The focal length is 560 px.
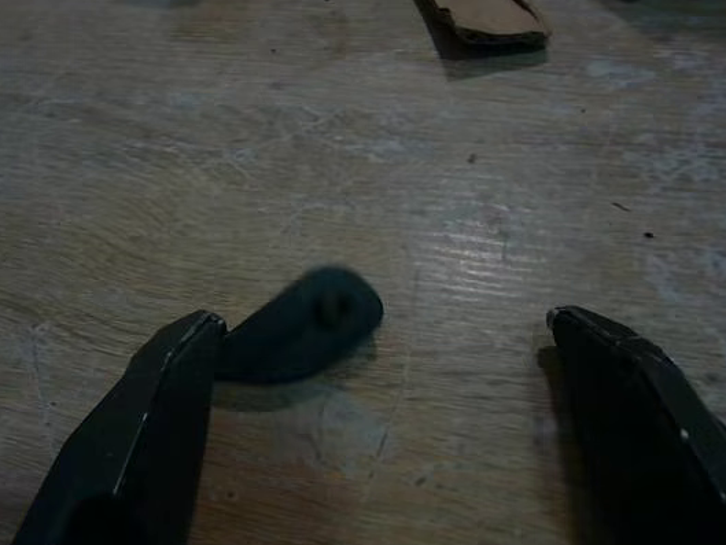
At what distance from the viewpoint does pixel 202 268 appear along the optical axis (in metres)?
0.133

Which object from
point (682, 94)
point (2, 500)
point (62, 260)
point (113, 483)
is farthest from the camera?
point (682, 94)

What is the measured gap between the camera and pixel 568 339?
0.097 meters

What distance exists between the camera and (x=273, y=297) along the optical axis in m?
0.126

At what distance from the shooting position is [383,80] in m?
0.183

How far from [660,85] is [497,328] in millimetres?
113

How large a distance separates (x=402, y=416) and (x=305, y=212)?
0.198 feet

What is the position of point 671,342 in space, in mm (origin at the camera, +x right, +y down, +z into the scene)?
(64, 14, 117)

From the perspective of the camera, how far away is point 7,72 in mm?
195

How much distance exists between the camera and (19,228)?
0.143 meters

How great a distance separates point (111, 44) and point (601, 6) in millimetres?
188

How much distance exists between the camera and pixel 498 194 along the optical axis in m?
0.146

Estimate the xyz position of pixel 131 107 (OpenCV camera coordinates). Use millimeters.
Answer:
(-75, -53, 177)

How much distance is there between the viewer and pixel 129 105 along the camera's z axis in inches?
7.02

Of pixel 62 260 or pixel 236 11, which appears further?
pixel 236 11

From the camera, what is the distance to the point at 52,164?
160 mm

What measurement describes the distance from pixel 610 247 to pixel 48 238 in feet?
0.455

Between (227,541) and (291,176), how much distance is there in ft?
0.303

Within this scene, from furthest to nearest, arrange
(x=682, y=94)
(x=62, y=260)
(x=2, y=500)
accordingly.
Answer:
(x=682, y=94) → (x=62, y=260) → (x=2, y=500)

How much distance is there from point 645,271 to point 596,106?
0.065 meters

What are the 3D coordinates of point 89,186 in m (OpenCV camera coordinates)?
(-0.076, -0.024, 0.153)

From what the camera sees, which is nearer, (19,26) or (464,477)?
(464,477)

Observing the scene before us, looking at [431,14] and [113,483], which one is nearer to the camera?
[113,483]
